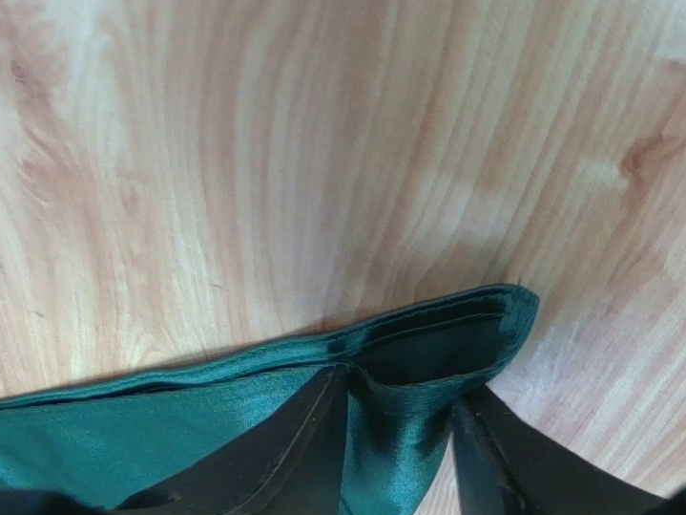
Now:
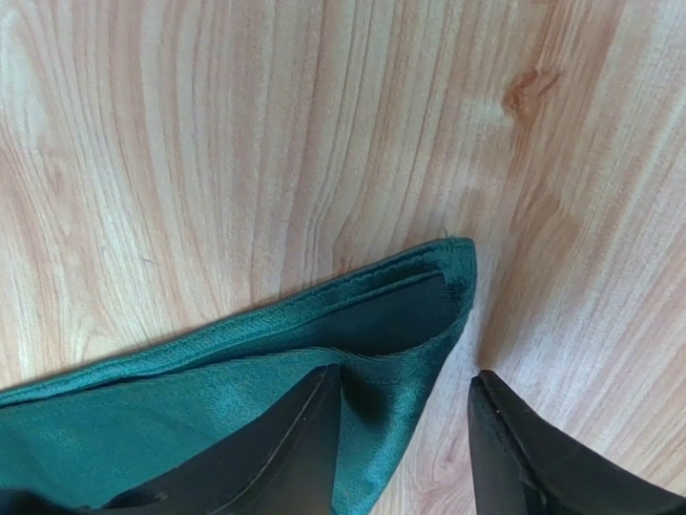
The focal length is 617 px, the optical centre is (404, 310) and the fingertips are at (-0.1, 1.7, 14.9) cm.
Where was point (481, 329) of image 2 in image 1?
[559, 377]
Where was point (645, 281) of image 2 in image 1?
out of view
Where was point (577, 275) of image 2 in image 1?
[669, 335]
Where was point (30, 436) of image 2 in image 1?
[54, 434]
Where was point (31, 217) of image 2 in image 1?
[100, 235]
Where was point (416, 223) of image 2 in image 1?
[508, 272]
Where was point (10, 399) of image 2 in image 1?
[45, 399]
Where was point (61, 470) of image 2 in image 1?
[84, 469]
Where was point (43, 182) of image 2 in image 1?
[117, 203]
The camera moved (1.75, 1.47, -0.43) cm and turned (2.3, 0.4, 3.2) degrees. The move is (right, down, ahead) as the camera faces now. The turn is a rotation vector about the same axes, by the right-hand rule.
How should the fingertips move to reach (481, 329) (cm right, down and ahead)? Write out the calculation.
Match in image 1: (559, 377)
Lens distortion: small
Corrected for the turn = (559, 377) rotated by (-2.3, -0.4, -3.2) degrees = (559, 393)
Disparity in x = 559 - 481 = 78 px
Pixels from centre = 559 - 404 = 155 px
Depth = (focal length * move right - pixels from centre * move ahead) / disparity = (617 * 1.75 - 155 * (-0.43)) / 78 = (1079.75 - (-66.65)) / 78 = 1146.4 / 78 = 14.7 cm
Right of the camera = (x - centre x) * depth / focal length = (481 - 404) * 14.7 / 617 = 1.8 cm
Down from the camera = (y - centre y) * depth / focal length = (329 - 310) * 14.7 / 617 = 0.5 cm
From the fingertips = (right, down, depth) - fingertips = (1.8, 0.5, 14.7) - (-0.1, 1.7, 14.9) = (1.9, -1.2, -0.2) cm
Is that point where the fingertips would close? maybe
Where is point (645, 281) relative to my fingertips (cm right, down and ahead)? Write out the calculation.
Match in image 1: out of view, so can't triangulate
Estimated depth: about 13.0 cm
Right of the camera = (x - centre x) * depth / focal length = (645 - 404) * 13.0 / 617 = 5.1 cm
Down from the camera = (y - centre y) * depth / focal length = (281 - 310) * 13.0 / 617 = -0.6 cm
From the fingertips = (right, down, depth) - fingertips = (5.1, -0.6, 13.0) - (-0.1, 1.7, 14.9) = (5.2, -2.3, -1.9) cm
Is that point where the fingertips would close? no
